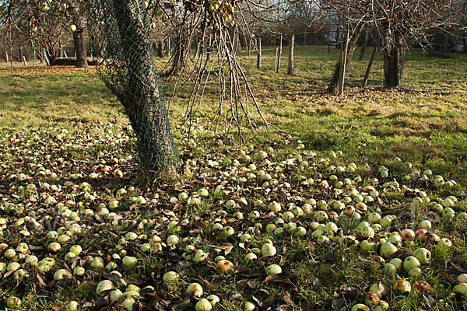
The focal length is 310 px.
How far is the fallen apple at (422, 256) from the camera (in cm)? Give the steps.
Edge pixels: (416, 248), (429, 261)
Real size ≈ 14.2 cm
Size in pixels = sqrt((429 - 416)^2 + (261 - 248)^2) = 18 px
Distance = focal length * real size / size in pixels = 310 * 14.2 / 18 = 244.6 cm
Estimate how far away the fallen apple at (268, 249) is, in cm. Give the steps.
Edge pixels: (261, 250), (276, 250)
Real size ≈ 13.5 cm
Size in pixels = 276 - 261 = 15 px
Distance = focal length * real size / size in pixels = 310 * 13.5 / 15 = 279.0 cm
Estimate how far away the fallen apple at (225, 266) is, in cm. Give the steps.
Edge pixels: (215, 266), (233, 266)
Real size ≈ 14.8 cm
Size in pixels = 233 - 215 = 18 px
Distance = focal length * real size / size in pixels = 310 * 14.8 / 18 = 254.9 cm
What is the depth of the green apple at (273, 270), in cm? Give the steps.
Edge pixels: (265, 270), (282, 270)
Real size ≈ 13.6 cm
Size in pixels = 282 - 265 = 17 px
Distance = focal length * real size / size in pixels = 310 * 13.6 / 17 = 248.0 cm
